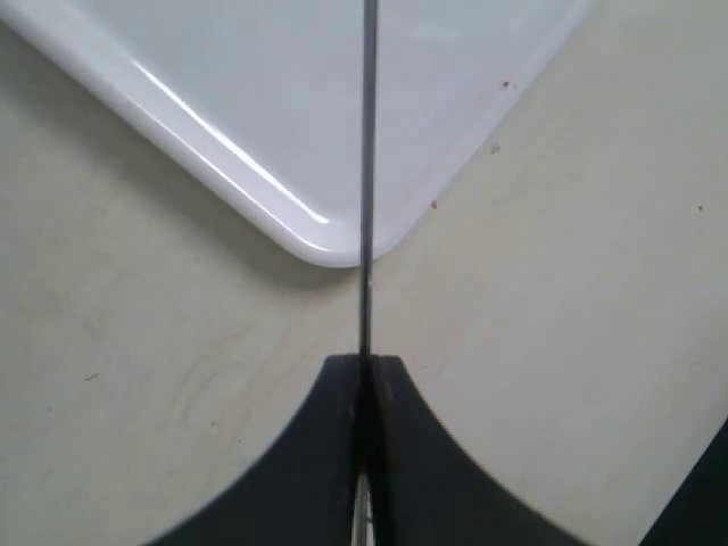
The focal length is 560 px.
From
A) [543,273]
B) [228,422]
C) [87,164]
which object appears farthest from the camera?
[543,273]

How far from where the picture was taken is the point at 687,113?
0.242 metres

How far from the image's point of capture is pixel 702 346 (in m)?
0.260

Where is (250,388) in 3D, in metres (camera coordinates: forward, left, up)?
(0.203, 0.040, -0.051)

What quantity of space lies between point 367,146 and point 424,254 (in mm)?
47

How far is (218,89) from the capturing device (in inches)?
7.38

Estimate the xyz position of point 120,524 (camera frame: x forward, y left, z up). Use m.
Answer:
(0.197, 0.084, -0.096)

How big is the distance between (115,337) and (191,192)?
55 millimetres

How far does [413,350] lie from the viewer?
0.722 ft

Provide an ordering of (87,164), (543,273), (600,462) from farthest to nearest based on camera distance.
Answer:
(600,462) > (543,273) > (87,164)

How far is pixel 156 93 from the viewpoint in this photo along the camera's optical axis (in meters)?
0.180

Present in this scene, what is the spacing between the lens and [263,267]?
0.199 metres

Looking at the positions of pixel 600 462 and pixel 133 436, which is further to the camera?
pixel 600 462

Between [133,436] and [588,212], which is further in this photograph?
[588,212]

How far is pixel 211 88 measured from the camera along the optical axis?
0.613ft

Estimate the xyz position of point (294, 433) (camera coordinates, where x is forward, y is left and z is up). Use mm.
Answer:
(84, 10, -28)

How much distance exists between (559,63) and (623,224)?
0.074 meters

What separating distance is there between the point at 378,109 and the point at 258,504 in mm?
160

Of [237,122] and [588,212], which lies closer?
[237,122]

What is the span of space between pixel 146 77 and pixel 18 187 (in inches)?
2.05

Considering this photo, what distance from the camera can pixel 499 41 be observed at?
213mm

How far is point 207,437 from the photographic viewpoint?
0.201 m

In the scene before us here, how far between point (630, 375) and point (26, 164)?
25.0 centimetres
